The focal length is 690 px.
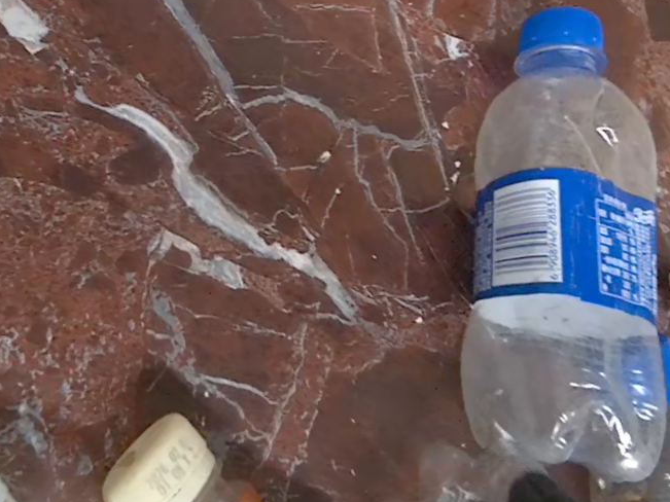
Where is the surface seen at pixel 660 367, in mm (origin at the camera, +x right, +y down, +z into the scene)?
(101, 32, 260)

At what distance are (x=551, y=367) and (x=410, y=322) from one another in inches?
2.24

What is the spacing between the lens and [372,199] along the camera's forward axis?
0.278 metres

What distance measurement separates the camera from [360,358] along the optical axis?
272mm

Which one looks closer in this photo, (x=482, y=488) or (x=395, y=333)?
(x=482, y=488)

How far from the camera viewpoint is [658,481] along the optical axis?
0.938 ft

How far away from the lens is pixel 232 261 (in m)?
0.248

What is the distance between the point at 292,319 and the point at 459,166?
0.313ft

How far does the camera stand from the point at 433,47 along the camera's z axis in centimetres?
29.6

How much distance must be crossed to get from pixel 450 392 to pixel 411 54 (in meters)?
0.125

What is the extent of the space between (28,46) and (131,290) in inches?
3.33

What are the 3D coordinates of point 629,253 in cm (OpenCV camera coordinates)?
(9.3, -0.2, 25.7)

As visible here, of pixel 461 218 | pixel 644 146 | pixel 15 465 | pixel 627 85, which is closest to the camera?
pixel 15 465

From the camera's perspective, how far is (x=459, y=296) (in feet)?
0.970

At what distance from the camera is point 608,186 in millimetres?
260

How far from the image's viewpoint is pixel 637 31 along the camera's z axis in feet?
1.168

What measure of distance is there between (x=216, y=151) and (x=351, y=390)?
9.4 centimetres

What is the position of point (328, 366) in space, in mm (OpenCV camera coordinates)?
(-5, 37, 265)

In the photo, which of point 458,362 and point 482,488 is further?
point 458,362

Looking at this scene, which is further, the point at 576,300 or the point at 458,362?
the point at 458,362

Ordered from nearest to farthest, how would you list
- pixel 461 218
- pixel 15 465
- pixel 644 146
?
pixel 15 465, pixel 644 146, pixel 461 218

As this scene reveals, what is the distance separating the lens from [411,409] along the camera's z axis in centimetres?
28.1

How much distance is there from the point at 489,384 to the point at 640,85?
0.178 metres
